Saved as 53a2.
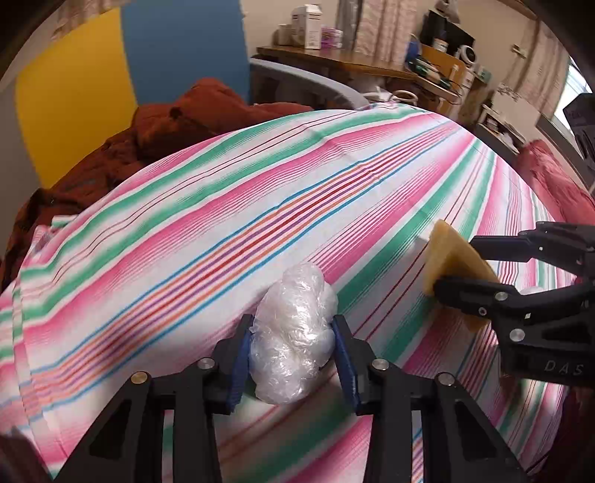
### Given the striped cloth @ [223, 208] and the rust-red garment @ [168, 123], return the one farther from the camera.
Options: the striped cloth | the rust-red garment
the rust-red garment

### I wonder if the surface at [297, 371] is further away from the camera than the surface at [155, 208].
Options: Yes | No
No

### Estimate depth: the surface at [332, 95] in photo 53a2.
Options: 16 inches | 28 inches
16 inches

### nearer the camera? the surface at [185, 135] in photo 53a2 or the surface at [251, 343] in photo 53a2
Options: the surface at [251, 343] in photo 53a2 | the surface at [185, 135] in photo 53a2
the surface at [251, 343] in photo 53a2

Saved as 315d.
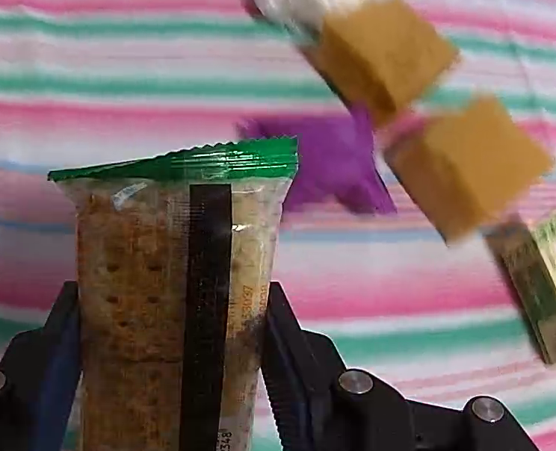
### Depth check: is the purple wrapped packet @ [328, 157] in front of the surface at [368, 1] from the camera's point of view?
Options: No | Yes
Yes

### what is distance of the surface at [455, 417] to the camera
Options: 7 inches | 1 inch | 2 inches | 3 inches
3 inches

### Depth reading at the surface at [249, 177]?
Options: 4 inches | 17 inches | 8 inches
4 inches

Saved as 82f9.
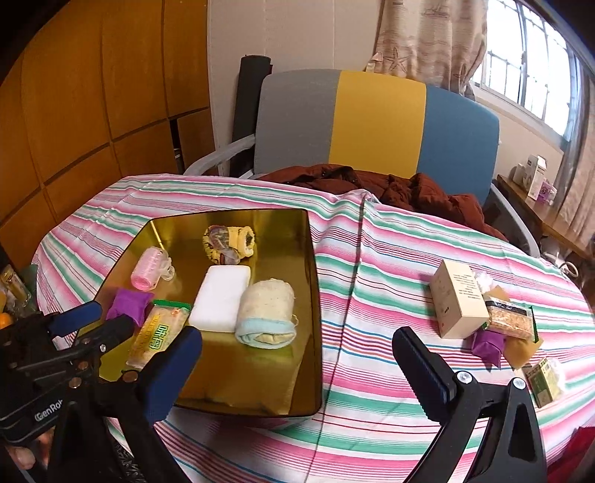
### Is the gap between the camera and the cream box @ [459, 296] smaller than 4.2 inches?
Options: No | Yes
No

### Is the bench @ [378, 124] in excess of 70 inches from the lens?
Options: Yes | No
No

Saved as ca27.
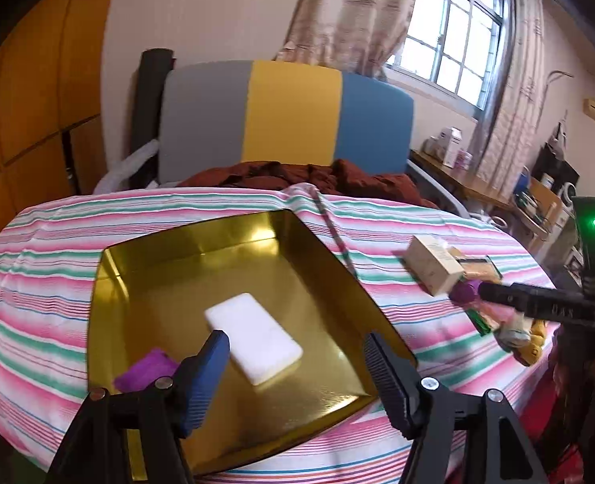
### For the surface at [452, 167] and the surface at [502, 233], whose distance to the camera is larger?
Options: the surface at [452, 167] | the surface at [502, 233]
the surface at [452, 167]

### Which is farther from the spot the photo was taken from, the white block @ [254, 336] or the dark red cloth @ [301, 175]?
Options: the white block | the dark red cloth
the dark red cloth

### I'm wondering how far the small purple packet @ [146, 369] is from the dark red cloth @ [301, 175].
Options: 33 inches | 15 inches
33 inches

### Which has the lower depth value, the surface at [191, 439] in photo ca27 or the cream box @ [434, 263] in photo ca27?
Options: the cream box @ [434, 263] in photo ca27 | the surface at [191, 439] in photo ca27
the surface at [191, 439] in photo ca27

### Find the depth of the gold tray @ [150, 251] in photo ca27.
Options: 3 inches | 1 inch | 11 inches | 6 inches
11 inches

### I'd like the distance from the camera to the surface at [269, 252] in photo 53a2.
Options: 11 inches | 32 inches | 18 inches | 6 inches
6 inches

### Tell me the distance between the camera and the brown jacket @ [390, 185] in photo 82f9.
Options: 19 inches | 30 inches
30 inches

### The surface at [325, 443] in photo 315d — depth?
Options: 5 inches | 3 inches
3 inches

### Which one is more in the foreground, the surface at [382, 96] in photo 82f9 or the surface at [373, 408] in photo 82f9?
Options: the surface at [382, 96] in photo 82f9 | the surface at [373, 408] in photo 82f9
the surface at [373, 408] in photo 82f9

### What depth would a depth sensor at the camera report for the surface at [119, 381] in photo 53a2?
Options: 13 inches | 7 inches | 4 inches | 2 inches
4 inches

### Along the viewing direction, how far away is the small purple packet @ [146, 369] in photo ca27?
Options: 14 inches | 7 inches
7 inches

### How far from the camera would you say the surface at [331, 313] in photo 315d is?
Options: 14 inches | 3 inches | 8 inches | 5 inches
8 inches

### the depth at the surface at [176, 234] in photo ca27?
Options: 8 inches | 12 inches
12 inches

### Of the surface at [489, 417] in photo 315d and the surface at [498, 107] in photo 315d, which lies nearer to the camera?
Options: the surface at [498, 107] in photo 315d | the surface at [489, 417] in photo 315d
the surface at [489, 417] in photo 315d

